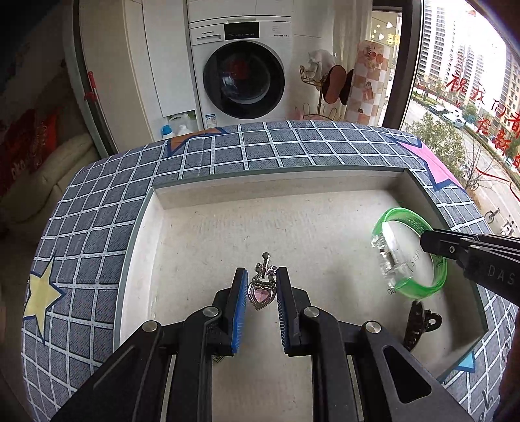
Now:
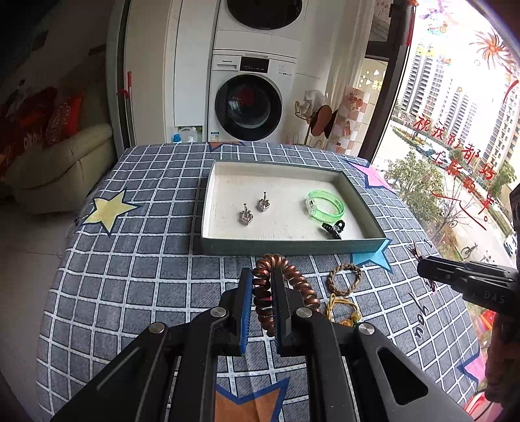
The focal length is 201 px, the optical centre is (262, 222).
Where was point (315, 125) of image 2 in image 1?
[328, 91]
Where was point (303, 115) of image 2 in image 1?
[311, 80]
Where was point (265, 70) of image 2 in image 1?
[256, 35]
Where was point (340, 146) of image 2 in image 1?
[362, 113]
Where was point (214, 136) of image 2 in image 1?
[209, 119]
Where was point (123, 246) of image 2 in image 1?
[56, 367]
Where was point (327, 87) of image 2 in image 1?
[334, 46]
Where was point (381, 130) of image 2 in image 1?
[407, 92]
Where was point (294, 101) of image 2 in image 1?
[298, 66]
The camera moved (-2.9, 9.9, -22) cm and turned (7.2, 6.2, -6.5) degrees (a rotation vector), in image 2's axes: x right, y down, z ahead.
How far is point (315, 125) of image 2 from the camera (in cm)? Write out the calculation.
Same point in image 1: (328, 91)
Lens distortion: too large to triangulate
Depth: about 124.0 cm
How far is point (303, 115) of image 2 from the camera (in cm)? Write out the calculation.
Same point in image 1: (311, 80)
Lens distortion: too large to triangulate
Depth: about 131.7 cm
